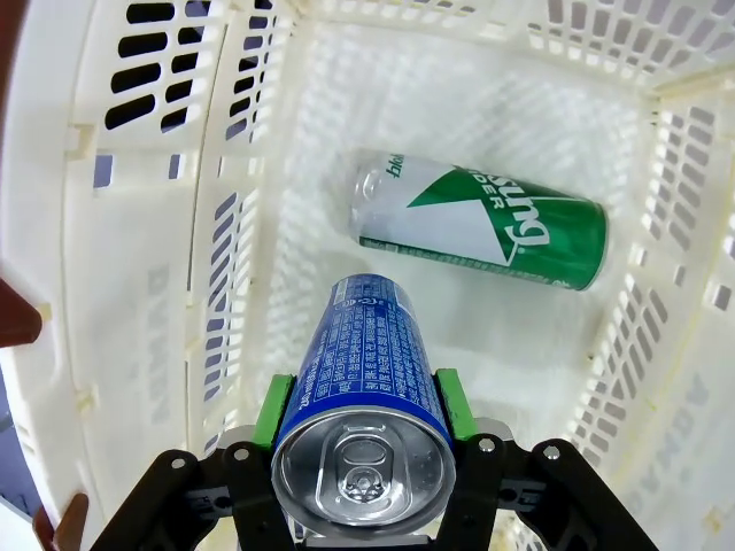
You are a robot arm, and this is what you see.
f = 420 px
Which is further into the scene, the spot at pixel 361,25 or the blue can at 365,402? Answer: Farther: the spot at pixel 361,25
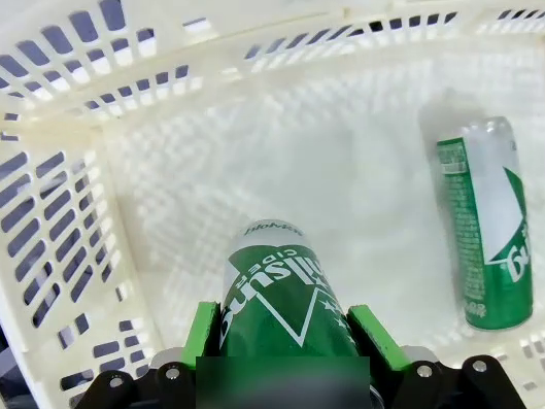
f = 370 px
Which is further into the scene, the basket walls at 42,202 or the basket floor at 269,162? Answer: Farther: the basket floor
